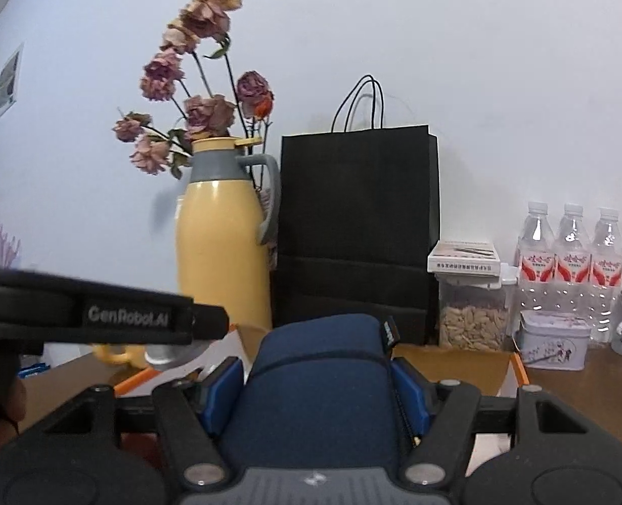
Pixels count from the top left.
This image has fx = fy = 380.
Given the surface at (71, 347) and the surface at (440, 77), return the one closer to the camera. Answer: The surface at (440, 77).
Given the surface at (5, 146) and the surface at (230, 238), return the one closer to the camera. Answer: The surface at (230, 238).
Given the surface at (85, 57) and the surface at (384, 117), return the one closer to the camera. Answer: The surface at (384, 117).
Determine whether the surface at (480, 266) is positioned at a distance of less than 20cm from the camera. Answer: No.
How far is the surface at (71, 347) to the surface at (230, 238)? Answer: 120.7cm.
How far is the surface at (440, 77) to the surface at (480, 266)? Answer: 34.9cm.
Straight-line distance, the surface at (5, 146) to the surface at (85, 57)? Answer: 89.9cm.
